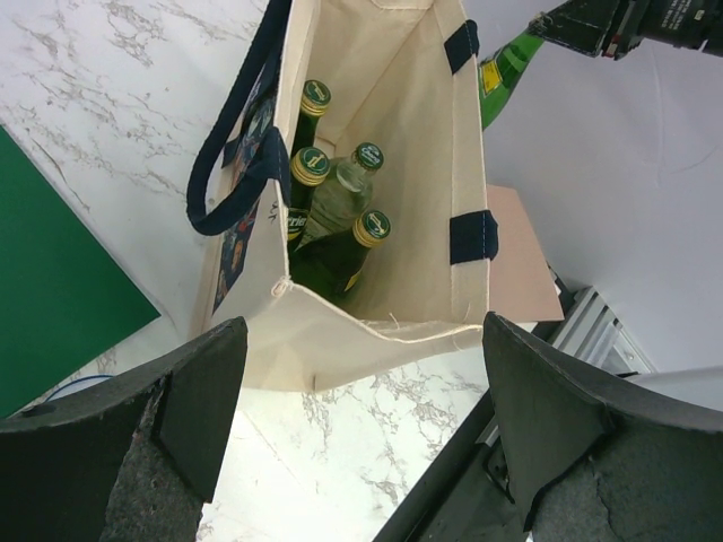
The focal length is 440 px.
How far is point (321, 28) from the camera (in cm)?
41.2
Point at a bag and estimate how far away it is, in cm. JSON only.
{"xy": [395, 62], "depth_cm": 45.5}
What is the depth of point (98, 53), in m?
0.489
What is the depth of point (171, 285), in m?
0.439
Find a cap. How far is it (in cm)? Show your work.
Location: (373, 226)
Opposite edges: (358, 242), (385, 215)
Span in pixels = sqrt((385 - 358)**2 + (242 - 215)**2) = 38 px
Real span ~ 3.0 cm
Depth = focal length * real span / span in pixels = 440 * 3.0 / 38 = 34.7 cm
